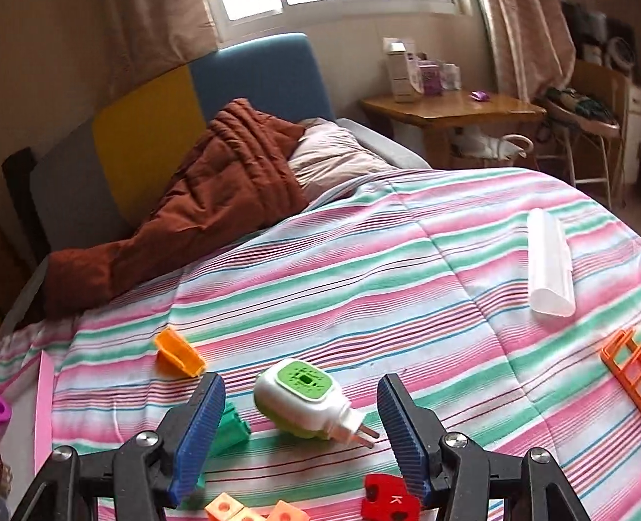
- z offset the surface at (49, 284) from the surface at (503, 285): 0.089 m
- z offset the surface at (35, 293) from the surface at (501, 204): 0.311 m
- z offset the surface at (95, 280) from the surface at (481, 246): 0.057 m
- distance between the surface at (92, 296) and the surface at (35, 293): 0.668 m
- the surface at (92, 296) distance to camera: 0.383 m
